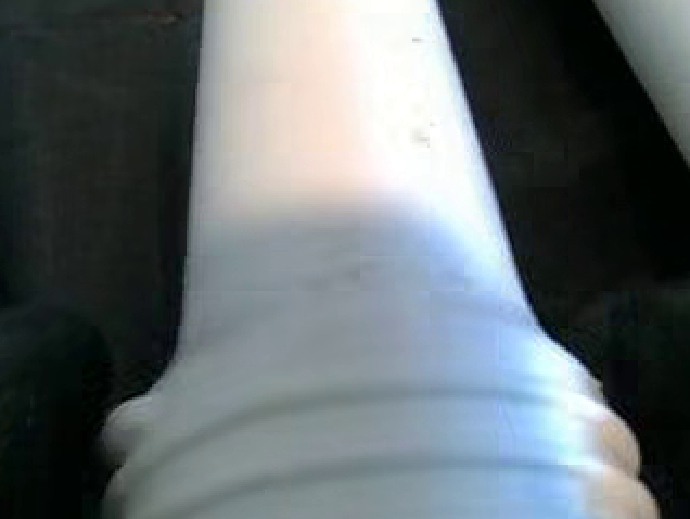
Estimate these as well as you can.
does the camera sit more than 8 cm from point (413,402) Nope
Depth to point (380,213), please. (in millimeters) 79 mm
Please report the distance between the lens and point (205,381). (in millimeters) 67 mm
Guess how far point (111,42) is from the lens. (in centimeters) 18.0 cm
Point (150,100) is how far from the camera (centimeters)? 16.9 cm
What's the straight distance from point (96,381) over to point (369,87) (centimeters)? 4.1 cm
